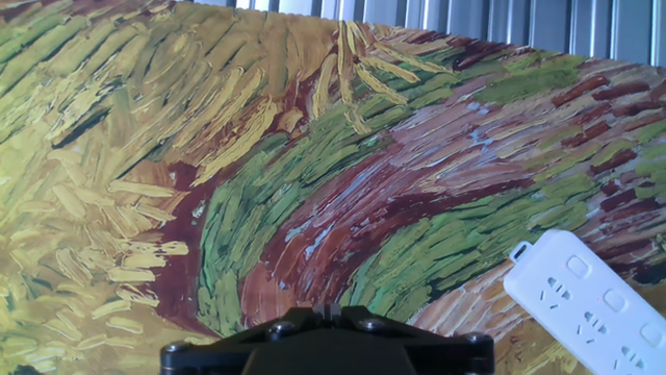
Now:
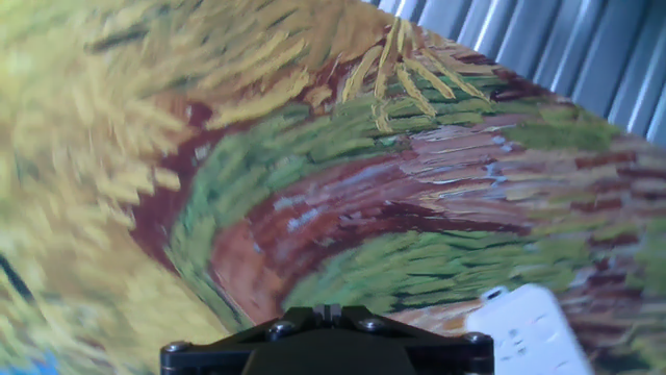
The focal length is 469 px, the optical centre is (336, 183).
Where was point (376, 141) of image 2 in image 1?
[359, 145]
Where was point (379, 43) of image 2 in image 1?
[332, 51]
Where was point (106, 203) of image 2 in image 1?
[124, 290]
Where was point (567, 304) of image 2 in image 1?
[590, 235]
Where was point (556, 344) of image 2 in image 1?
[593, 277]
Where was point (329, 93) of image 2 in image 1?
[300, 114]
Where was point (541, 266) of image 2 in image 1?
[554, 208]
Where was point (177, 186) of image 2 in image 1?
[186, 251]
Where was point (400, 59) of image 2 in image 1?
[356, 60]
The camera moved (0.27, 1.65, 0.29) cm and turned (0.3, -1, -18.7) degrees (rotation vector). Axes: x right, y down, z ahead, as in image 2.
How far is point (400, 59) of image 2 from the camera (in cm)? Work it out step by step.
In image 1: (356, 60)
Lens distortion: small
With the camera's turn undone = (356, 60) rotated by (-0.3, 1, 18.7) degrees = (402, 77)
Parallax in y = 77 - 59 = 18 px
Pixels from centre = 77 - 183 = -106 px
Depth = (focal length * move down - pixels from centre * move ahead) / parallax = (469 * 1.65 - (-106) * 0.29) / 18 = (773.85 - (-30.74)) / 18 = 804.59 / 18 = 44.7 cm
